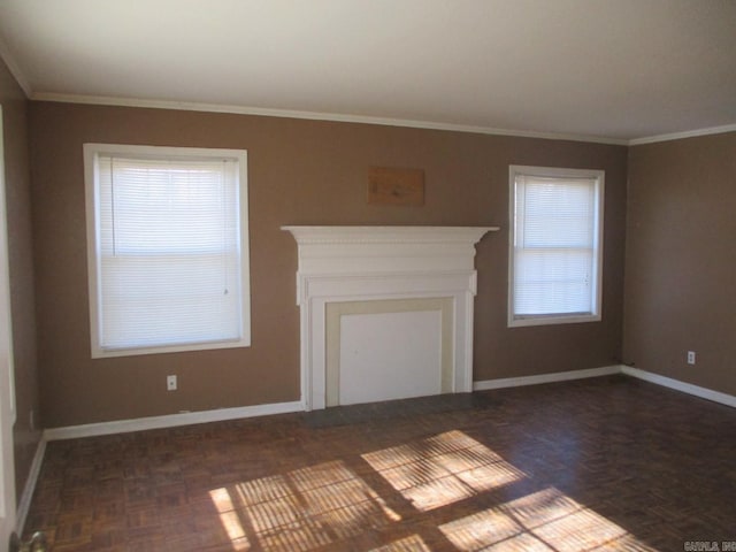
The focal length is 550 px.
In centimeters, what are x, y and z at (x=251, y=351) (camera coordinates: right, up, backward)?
(-89, -58, -423)

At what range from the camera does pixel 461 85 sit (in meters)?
3.42

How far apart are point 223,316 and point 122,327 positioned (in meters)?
0.70

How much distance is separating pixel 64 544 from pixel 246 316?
1.94m

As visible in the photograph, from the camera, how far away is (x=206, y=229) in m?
4.08

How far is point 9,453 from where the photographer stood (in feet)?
5.95

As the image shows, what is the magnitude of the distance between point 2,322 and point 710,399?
5.14 metres

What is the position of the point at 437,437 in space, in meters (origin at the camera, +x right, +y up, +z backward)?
(0.49, -1.14, -3.92)

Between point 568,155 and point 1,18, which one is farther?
point 568,155

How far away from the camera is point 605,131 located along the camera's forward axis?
16.2ft

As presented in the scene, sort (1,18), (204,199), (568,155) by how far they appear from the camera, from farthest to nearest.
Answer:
(568,155), (204,199), (1,18)

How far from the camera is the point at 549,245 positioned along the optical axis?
5.22 metres

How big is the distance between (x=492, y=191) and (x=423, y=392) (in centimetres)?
187

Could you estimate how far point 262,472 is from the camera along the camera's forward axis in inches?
132

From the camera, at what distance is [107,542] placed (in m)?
2.60

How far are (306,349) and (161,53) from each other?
236 centimetres

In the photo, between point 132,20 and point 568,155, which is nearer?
point 132,20

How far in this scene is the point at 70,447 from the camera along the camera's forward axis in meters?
3.66

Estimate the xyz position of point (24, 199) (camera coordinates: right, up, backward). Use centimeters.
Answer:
(-207, 46, -335)

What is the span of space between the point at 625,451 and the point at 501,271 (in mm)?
1879

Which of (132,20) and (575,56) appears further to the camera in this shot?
(575,56)

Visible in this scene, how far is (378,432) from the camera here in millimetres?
3984

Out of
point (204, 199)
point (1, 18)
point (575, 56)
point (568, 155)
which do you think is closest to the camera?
point (1, 18)
